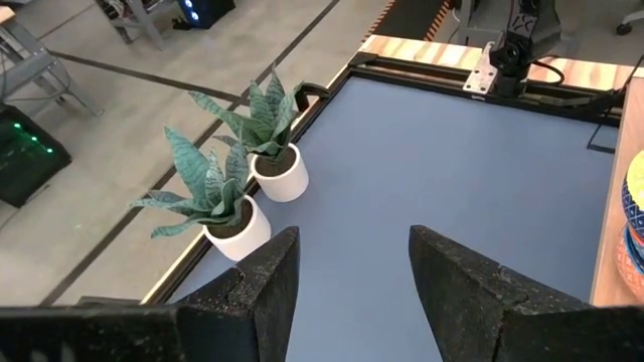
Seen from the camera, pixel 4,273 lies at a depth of 190 cm.
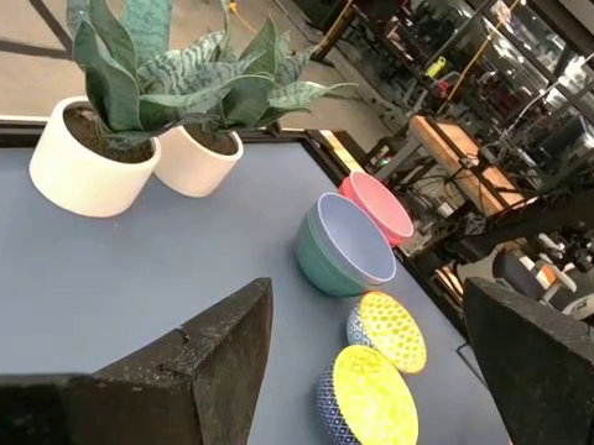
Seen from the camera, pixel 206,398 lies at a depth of 7 cm.
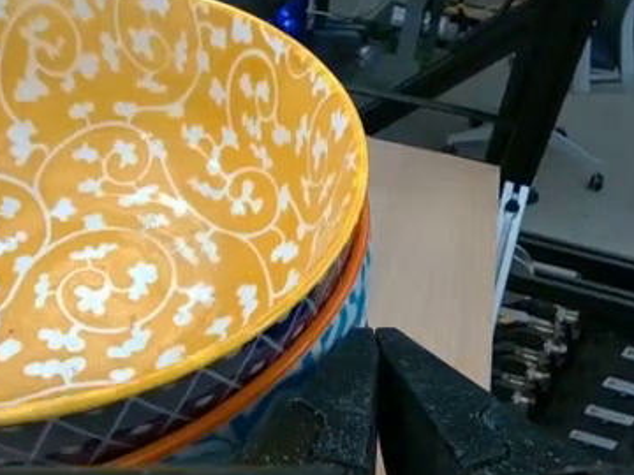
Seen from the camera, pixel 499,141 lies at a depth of 41 cm.
